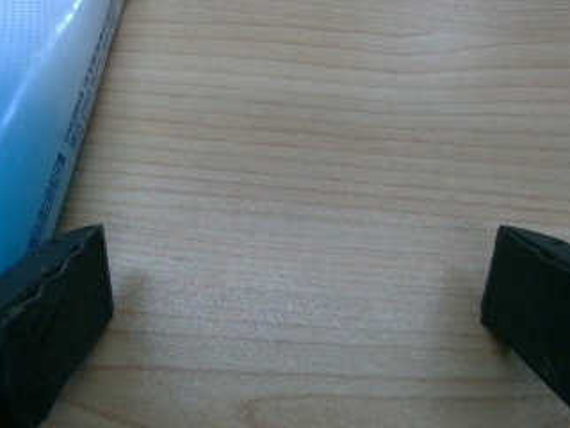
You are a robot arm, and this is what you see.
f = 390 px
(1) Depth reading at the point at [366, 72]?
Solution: 137 millimeters
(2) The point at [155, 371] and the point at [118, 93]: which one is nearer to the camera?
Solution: the point at [155, 371]
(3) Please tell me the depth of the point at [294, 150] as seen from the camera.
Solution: 120 millimeters
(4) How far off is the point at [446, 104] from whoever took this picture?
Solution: 132 millimeters
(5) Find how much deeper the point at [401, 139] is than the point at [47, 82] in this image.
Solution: 28 millimeters
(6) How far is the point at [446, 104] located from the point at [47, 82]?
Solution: 121 millimeters
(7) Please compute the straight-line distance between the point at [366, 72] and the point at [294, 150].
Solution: 42 millimeters
